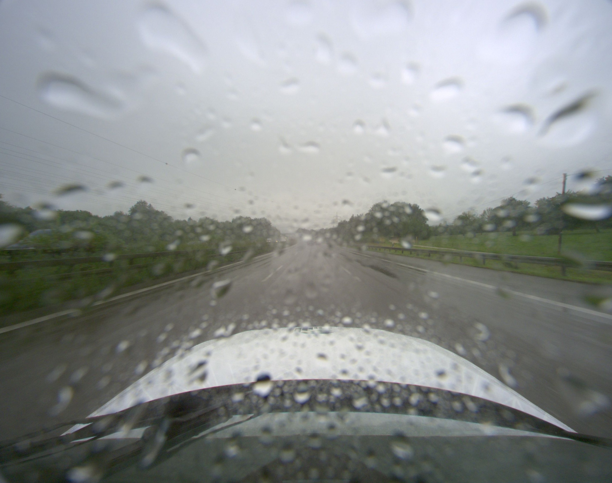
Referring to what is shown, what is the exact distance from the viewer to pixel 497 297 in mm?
5725

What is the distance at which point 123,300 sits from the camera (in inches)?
311

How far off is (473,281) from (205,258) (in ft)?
44.6

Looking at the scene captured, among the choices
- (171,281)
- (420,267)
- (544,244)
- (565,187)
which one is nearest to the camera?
(171,281)

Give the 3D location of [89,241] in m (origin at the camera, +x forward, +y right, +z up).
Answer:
(9.14, -8.80, -0.06)

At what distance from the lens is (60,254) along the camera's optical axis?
7952 millimetres

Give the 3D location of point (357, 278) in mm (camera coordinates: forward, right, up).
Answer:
(9222, 1908, -1518)

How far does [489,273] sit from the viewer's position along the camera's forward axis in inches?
388

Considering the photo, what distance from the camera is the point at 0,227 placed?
5170 cm

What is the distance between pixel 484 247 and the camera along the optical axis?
2872cm

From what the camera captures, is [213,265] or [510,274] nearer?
[510,274]

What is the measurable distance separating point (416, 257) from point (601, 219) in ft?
200

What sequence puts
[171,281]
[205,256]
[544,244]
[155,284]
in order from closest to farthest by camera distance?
[155,284]
[171,281]
[205,256]
[544,244]

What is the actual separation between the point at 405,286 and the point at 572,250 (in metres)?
24.3

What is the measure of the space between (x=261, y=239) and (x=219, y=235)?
19600 mm

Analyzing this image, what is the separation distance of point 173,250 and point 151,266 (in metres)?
3.85

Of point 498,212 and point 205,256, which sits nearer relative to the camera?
point 205,256

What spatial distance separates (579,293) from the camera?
6174 mm

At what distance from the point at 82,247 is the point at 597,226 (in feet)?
280

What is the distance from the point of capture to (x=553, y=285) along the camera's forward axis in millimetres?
7211

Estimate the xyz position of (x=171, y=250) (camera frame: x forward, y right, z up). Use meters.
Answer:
(13.06, -7.90, -0.60)

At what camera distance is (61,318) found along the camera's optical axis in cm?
593

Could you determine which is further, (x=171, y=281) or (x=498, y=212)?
(x=498, y=212)
